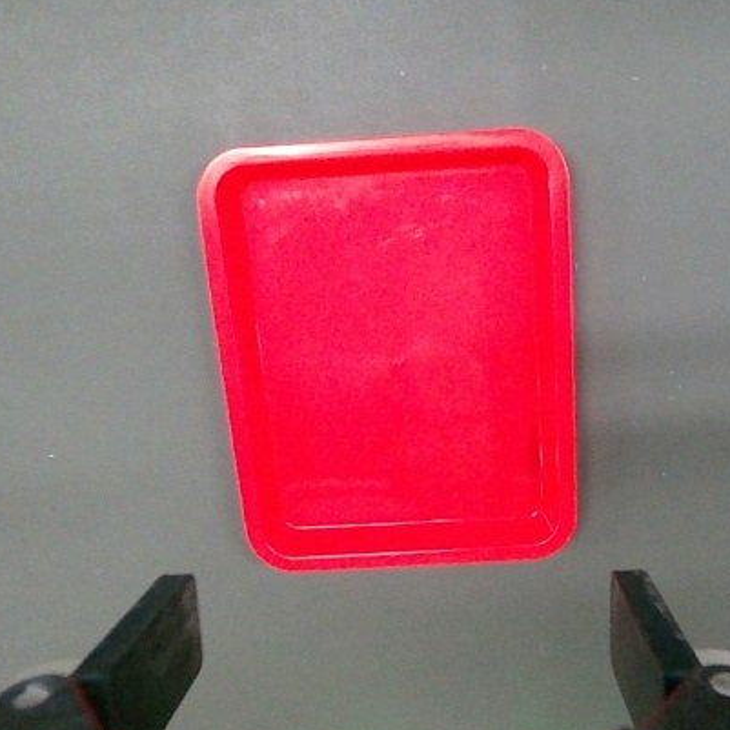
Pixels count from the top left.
**Determine whether the red tray near (x=388, y=352) is wider than 600 millimeters.**
no

**How far is the red tray near (x=388, y=352) from me, looking through this camera, in mm? Roughly is fine.**
around 558 millimeters

